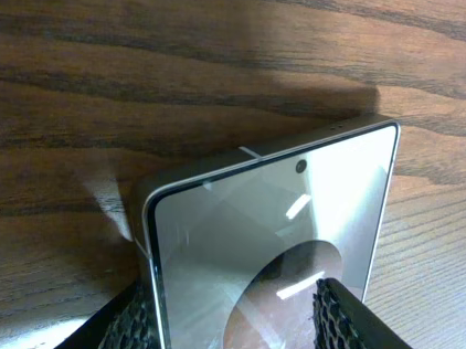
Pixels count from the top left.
To point right at the phone, the image-frame shift for the gripper is up.
